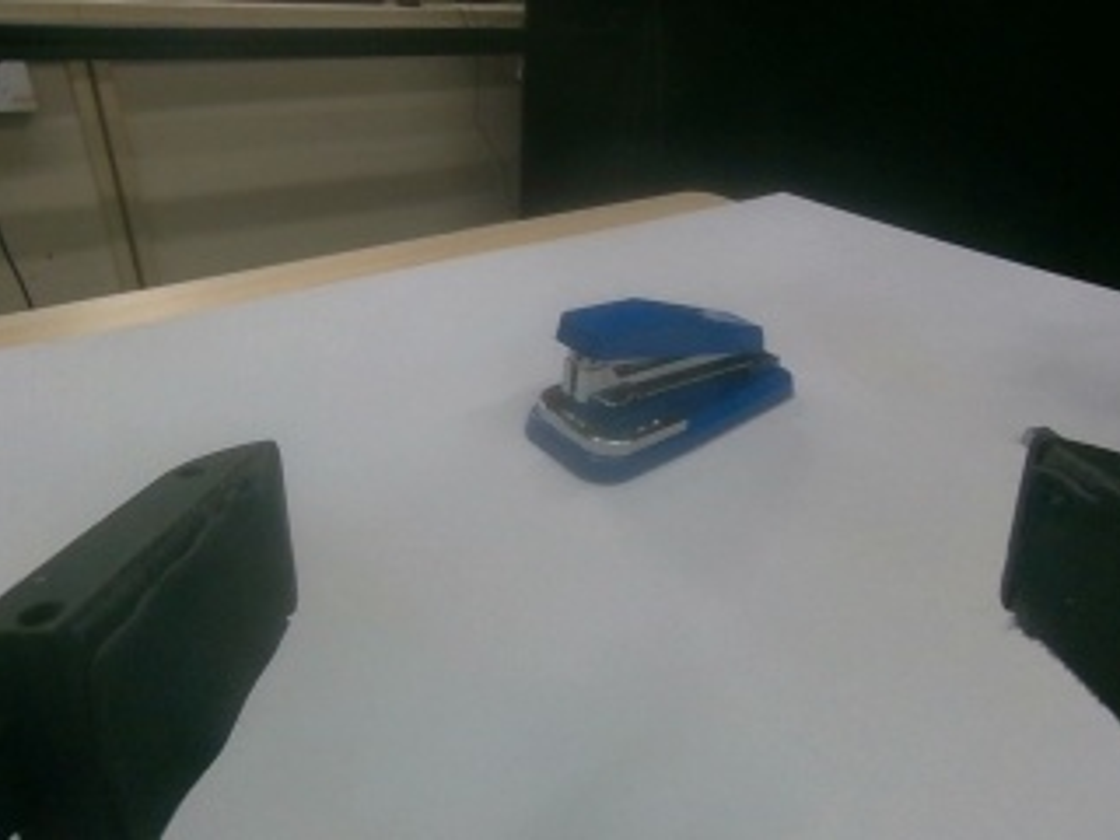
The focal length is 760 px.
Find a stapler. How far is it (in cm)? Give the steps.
Position in the image: (677, 376)
Opposite edges: (526, 431), (742, 323)
Apparent size = sqrt((742 - 526)^2 + (431 - 323)^2) = 241 px
Physical size: about 11.0 cm
Distance from the camera = focal length * physical size / apparent size = 760 * 11.0 / 241 = 34.7 cm
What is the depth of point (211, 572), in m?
0.072
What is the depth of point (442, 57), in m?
1.686
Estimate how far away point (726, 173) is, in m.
1.078
